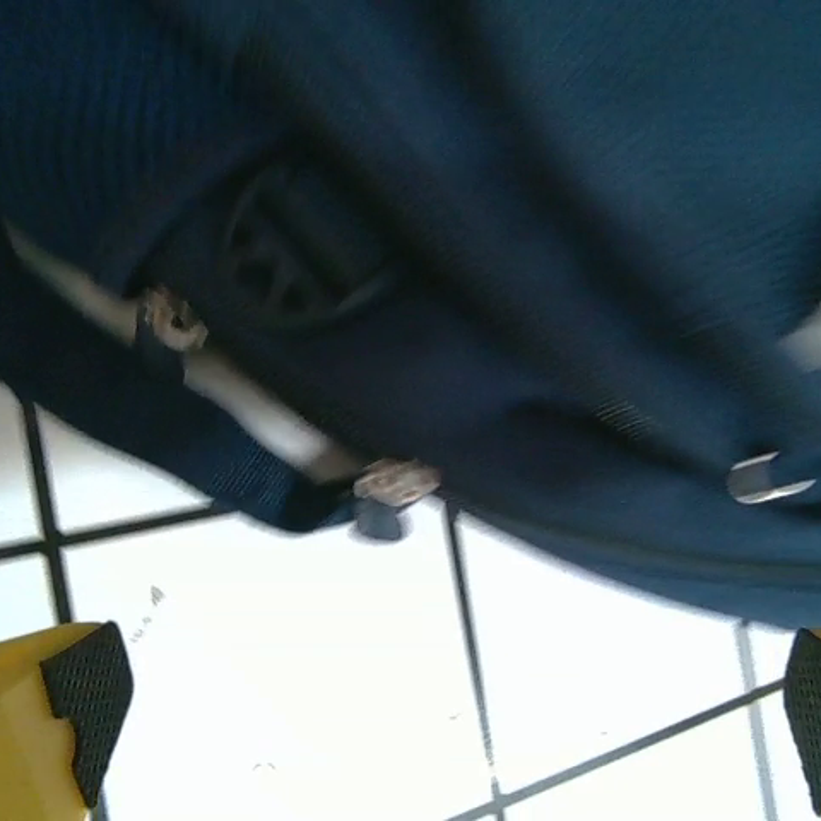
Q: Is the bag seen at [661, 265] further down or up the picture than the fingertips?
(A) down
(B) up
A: B
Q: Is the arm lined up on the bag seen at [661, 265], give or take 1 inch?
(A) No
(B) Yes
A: A
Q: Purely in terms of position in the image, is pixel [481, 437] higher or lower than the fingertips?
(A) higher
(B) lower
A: A
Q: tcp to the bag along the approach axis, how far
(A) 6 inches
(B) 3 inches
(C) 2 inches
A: C
